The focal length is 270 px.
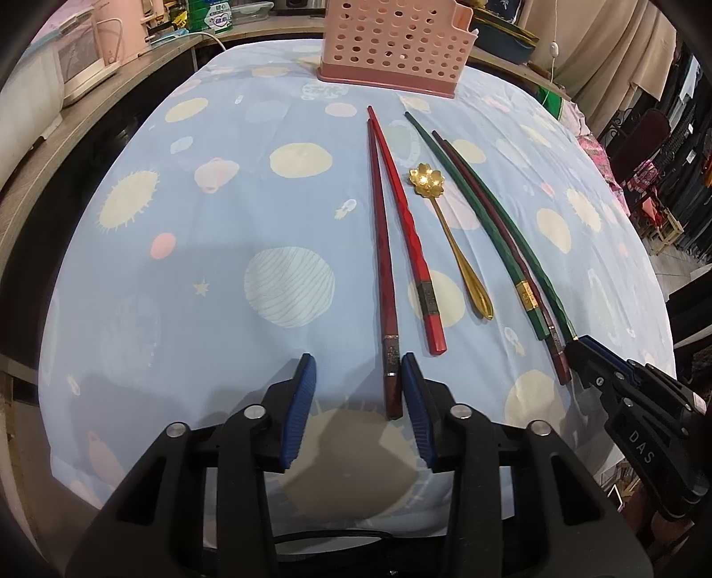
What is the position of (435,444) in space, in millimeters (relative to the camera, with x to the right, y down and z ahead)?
(22, 43, 64)

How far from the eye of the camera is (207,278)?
0.13 metres

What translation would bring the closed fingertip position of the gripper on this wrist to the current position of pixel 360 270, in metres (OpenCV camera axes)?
(0.002, -0.045, 0.017)

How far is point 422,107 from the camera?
0.24m

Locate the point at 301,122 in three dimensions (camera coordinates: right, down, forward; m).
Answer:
(-0.048, -0.146, 0.206)

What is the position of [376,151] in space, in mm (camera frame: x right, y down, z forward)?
(16, -107, 195)

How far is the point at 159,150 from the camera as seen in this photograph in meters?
0.18

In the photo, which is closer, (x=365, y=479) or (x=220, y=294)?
(x=365, y=479)

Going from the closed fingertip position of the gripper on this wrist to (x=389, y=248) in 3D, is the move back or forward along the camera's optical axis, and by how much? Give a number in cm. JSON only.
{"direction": "forward", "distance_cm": 2.6}

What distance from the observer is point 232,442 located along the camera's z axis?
0.201 feet

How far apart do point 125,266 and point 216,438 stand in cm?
13.7

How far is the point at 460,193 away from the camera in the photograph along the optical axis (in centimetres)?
18.9

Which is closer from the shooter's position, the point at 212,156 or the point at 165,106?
the point at 212,156

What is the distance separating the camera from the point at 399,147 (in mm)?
205

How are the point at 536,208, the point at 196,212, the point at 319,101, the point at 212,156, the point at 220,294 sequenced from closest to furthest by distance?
1. the point at 220,294
2. the point at 196,212
3. the point at 212,156
4. the point at 536,208
5. the point at 319,101

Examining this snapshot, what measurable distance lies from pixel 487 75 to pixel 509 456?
672 millimetres

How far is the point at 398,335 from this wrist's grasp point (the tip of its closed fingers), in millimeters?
23

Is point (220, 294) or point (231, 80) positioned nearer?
point (220, 294)

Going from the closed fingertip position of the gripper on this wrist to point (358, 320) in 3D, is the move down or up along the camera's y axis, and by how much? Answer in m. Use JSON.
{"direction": "up", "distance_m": 0.019}

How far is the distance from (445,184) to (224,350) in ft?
0.61

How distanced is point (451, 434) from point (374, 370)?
0.06 metres

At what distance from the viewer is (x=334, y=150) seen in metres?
0.19

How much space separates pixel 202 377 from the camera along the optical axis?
111mm

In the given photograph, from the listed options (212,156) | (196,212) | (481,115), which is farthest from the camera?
(481,115)

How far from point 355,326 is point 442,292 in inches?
2.11

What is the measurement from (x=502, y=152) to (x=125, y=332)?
0.35 meters

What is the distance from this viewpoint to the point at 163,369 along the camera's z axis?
109 mm
